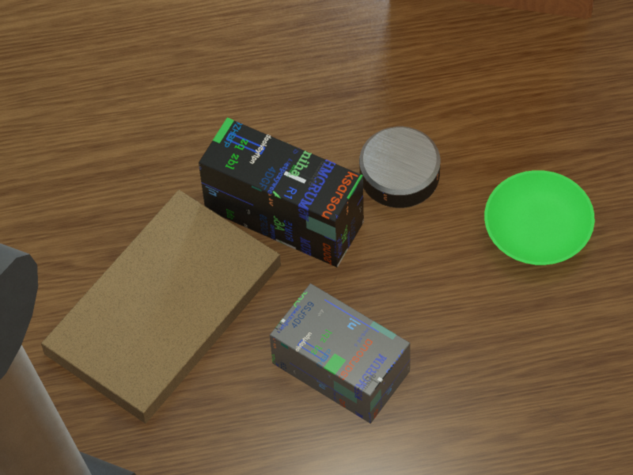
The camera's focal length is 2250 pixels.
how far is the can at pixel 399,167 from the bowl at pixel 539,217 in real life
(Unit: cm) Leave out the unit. 15
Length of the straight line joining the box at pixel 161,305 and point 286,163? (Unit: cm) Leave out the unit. 19
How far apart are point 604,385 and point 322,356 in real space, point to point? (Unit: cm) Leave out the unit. 29
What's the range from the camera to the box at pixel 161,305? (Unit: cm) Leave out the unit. 229
